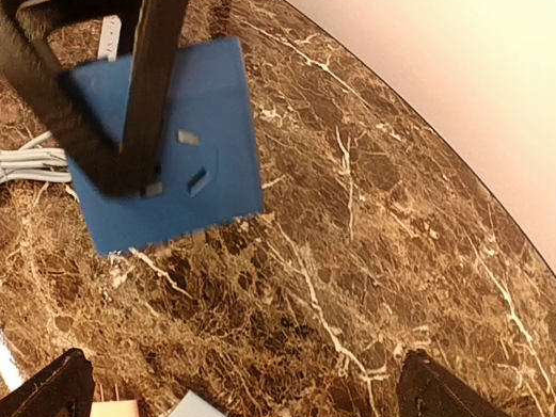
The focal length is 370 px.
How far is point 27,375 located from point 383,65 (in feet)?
2.197

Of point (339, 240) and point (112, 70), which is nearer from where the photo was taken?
point (112, 70)

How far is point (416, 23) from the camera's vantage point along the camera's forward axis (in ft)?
1.690

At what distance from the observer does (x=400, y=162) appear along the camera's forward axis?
1.623 feet

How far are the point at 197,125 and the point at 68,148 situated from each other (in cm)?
3.7

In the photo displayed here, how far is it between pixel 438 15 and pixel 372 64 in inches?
6.27

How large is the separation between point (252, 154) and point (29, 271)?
0.293 metres

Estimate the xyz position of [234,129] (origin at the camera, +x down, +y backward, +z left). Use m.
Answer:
(-0.024, -0.107, 0.013)

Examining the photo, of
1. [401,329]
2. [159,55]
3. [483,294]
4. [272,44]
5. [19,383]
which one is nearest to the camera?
[159,55]

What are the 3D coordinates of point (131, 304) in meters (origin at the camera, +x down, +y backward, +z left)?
(0.088, -0.304, 0.130)

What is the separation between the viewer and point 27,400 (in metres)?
0.059

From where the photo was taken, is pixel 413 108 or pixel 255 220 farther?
pixel 413 108

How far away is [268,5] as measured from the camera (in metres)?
0.616

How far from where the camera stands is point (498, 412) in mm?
63

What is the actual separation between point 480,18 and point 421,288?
39.3 cm

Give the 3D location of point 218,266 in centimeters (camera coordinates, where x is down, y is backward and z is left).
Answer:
(5.6, -34.7, 5.7)

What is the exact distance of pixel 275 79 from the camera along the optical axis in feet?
1.663

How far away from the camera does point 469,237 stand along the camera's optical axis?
0.465 m

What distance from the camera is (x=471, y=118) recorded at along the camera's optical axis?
0.525 metres

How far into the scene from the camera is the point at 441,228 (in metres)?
0.456

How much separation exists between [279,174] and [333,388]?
0.241 m

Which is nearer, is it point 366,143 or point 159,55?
point 159,55

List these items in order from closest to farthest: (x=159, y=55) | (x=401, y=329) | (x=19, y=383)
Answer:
(x=159, y=55), (x=19, y=383), (x=401, y=329)
